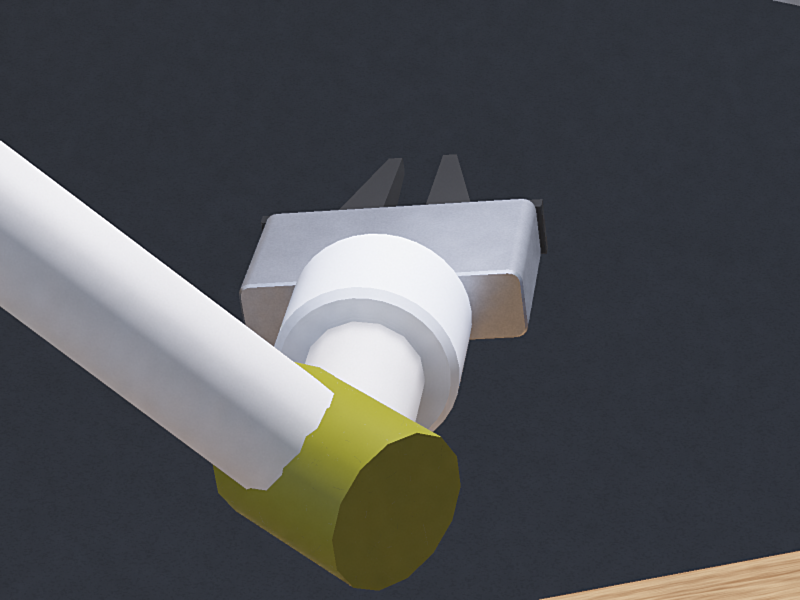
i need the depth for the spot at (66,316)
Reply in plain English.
The spot at (66,316) has a depth from the camera of 2.8ft.
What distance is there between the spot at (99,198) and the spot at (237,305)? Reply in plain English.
The straight-line distance between the spot at (99,198) and the spot at (237,305) is 1.1ft.
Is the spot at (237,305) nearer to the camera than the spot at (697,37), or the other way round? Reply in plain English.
When the spot at (697,37) and the spot at (237,305) are compared by distance to the camera, the closer is the spot at (237,305).
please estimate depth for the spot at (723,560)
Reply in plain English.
The spot at (723,560) sits 8.4ft from the camera.
